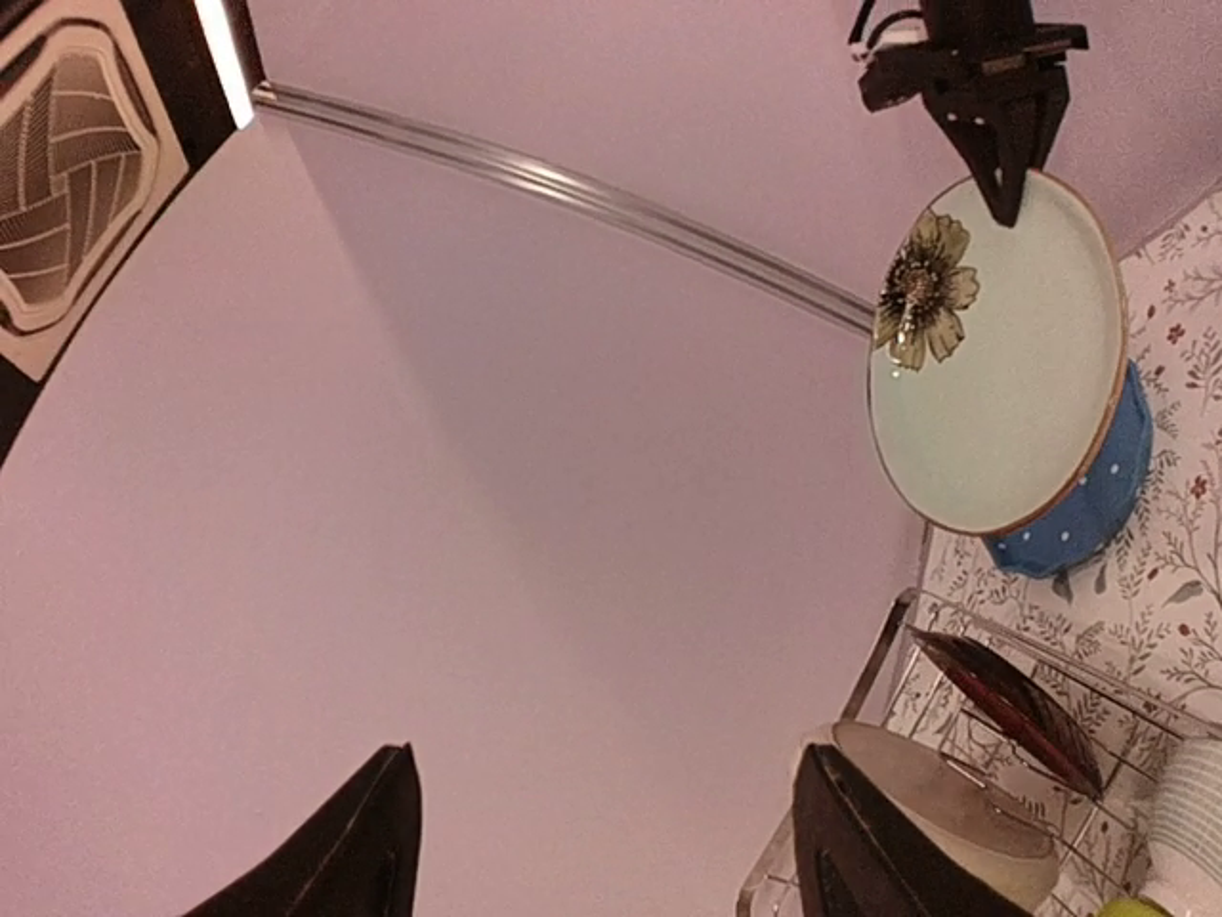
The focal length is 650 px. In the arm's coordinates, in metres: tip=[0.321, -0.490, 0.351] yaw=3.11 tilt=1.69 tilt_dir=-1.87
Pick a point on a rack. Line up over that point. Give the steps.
Rack: at (1135, 730)
Where the gripper would land: right of the image
Error right in the image ≈ -0.005 m
Error up in the image ≈ 0.165 m
Image right, in the arm's axes = (cos(yaw), sin(yaw)) = (cos(3.11), sin(3.11)) = (-1.000, 0.032)
Image up, in the arm's axes = (-sin(yaw), cos(yaw)) = (-0.032, -1.000)
Move = error right · image right + error up · image up = -0.005 · (-1.000, 0.032) + 0.165 · (-0.032, -1.000) = (0.000, -0.165) m
New position = tip + move = (0.321, -0.490) + (0.000, -0.165) = (0.321, -0.655) m
Distance to move = √(0.000² + (-0.165)²) = 0.165 m
Lined up to begin with (within 0.02 m)? 0.165 ≥ 0.02, so no
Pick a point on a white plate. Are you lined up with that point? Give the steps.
White plate: at (1003, 323)
Where the gripper would land: right of the image
Error right in the image ≈ 0.163 m (measured parallel to the ground, though from here the point appears left of the landing spot)
Error up in the image ≈ 0.225 m
Image right, in the arm's axes = (cos(yaw), sin(yaw)) = (cos(3.11), sin(3.11)) = (-1.000, 0.032)
Image up, in the arm's axes = (-sin(yaw), cos(yaw)) = (-0.032, -1.000)
Move = error right · image right + error up · image up = 0.163 · (-1.000, 0.032) + 0.225 · (-0.032, -1.000) = (-0.170, -0.220) m
New position = tip + move = (0.321, -0.490) + (-0.170, -0.220) = (0.151, -0.710) m
Distance to move = √((-0.170)² + (-0.220)²) = 0.278 m
Lined up (within 0.02 m)? 0.278 ≥ 0.02, so no
